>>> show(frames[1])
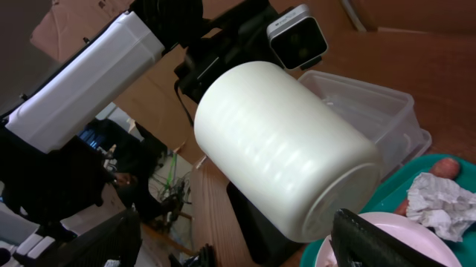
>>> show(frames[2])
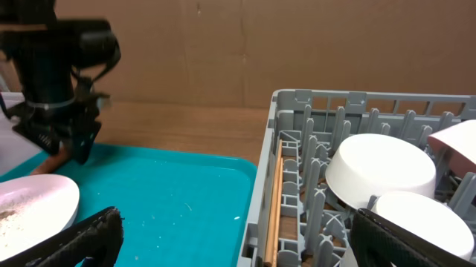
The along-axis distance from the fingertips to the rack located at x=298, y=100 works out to 0.361 m.
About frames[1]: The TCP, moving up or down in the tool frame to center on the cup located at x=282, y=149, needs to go 0.022 m up.
